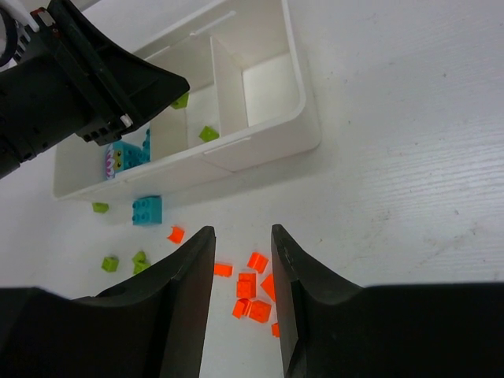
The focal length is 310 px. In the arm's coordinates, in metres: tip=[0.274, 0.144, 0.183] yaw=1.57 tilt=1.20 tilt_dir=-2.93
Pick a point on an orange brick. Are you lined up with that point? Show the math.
Orange brick: at (264, 283)
Where the gripper would land if lowered vertically: (334, 252)
Offset right in the image ≈ -0.066 m
Offset up in the image ≈ -0.028 m
Image right, in the arm's axes = (cos(yaw), sin(yaw)) = (cos(1.57), sin(1.57)) = (0.001, 1.000)
Image up, in the arm's axes = (-sin(yaw), cos(yaw)) = (-1.000, 0.001)
Move = offset right · image right + offset up · image up = -0.066 · (0.001, 1.000) + (-0.028) · (-1.000, 0.001) = (0.028, -0.066) m
Goal = tip + move = (0.274, 0.144) + (0.028, -0.066) = (0.302, 0.078) m
Distance to move = √(0.028² + (-0.066)²) = 0.072 m
Lined up (within 0.02 m)? 0.072 ≥ 0.02, so no
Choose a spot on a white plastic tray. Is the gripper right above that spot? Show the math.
White plastic tray: at (235, 50)
Where the gripper would land if lowered vertically: (334, 252)
Offset right in the image ≈ -0.078 m
Offset up in the image ≈ 0.216 m
Image right, in the arm's axes = (cos(yaw), sin(yaw)) = (cos(1.57), sin(1.57)) = (0.001, 1.000)
Image up, in the arm's axes = (-sin(yaw), cos(yaw)) = (-1.000, 0.001)
Move = offset right · image right + offset up · image up = -0.078 · (0.001, 1.000) + 0.216 · (-1.000, 0.001) = (-0.216, -0.078) m
Goal = tip + move = (0.274, 0.144) + (-0.216, -0.078) = (0.058, 0.066) m
Distance to move = √((-0.216)² + (-0.078)²) = 0.230 m
Lined up (within 0.02 m)? 0.230 ≥ 0.02, so no
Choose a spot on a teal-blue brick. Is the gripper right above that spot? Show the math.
Teal-blue brick: at (147, 209)
Where the gripper would land if lowered vertically: (334, 252)
Offset right in the image ≈ -0.219 m
Offset up in the image ≈ 0.061 m
Image right, in the arm's axes = (cos(yaw), sin(yaw)) = (cos(1.57), sin(1.57)) = (0.001, 1.000)
Image up, in the arm's axes = (-sin(yaw), cos(yaw)) = (-1.000, 0.001)
Move = offset right · image right + offset up · image up = -0.219 · (0.001, 1.000) + 0.061 · (-1.000, 0.001) = (-0.061, -0.219) m
Goal = tip + move = (0.274, 0.144) + (-0.061, -0.219) = (0.213, -0.075) m
Distance to move = √((-0.061)² + (-0.219)²) = 0.227 m
Lined up (within 0.02 m)? 0.227 ≥ 0.02, so no
